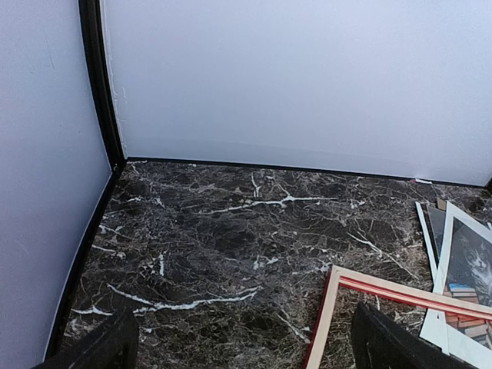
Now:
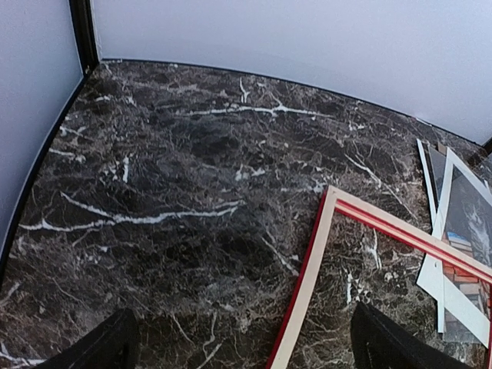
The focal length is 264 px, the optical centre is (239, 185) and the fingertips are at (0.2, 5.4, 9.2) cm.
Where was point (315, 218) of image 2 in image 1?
[322, 294]
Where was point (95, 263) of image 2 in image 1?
[142, 341]
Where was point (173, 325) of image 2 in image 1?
out of view
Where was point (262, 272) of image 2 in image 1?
[279, 343]
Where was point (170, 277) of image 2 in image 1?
[204, 351]
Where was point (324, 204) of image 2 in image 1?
[328, 282]
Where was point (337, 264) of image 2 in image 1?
[343, 330]
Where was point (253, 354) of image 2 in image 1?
out of view
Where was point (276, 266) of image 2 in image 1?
[291, 337]
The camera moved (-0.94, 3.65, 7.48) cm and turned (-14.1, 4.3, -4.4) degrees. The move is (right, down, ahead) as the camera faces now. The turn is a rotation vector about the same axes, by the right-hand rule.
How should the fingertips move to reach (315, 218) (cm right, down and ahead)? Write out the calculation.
Same point in image 1: (322, 294)
Lens distortion: too large to triangulate
Estimated depth ≈ 33.5 cm
Right of the camera ≈ 10.0 cm
Down from the camera ≈ 4.3 cm
From the fingertips = (right, down, depth) - fingertips = (10.0, 4.3, 33.5) - (0.2, 5.4, 9.2) = (9.8, -1.1, 24.3) cm
Would closing now pinch that exact spot? no
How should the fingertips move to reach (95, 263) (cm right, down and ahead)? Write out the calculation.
Same point in image 1: (142, 341)
Lens distortion: large, but it has little effect on this depth
Without the rotation = (142, 341) rotated by (14.1, -4.3, 4.4) degrees = (121, 259)
Parallax in x = 121 - 95 = 26 px
Pixels from centre = 121 - 239 = -118 px
Depth = (focal length × move right - pixels from centre × move ahead) / parallax = (264 × (-0.94) - (-118) × 7.48) / 26 = (-248.16 - (-882.64)) / 26 = 634.48 / 26 = 24.4 cm
Right of the camera ≈ -15.3 cm
Down from the camera ≈ 8.3 cm
From the fingertips = (right, down, depth) - fingertips = (-15.3, 8.3, 24.4) - (0.2, 5.4, 9.2) = (-15.5, 2.9, 15.2) cm
Would closing now pinch that exact spot? no
